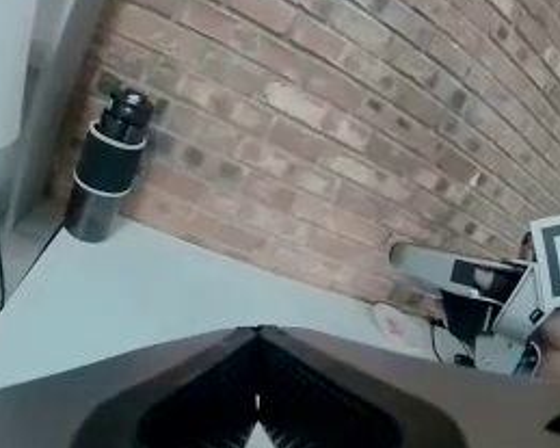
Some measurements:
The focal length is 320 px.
What's the camera depth reading for the spot at pixel column 329, row 61 (mm)?
531 mm
What's the camera depth reading for the spot at pixel column 452, row 115 (mm)?
631 mm
What's the camera depth reading for the spot at pixel column 184, row 76 (mm)?
499 mm
What's the camera depth reading for the spot at pixel column 225, row 265 (mm)?
666 mm
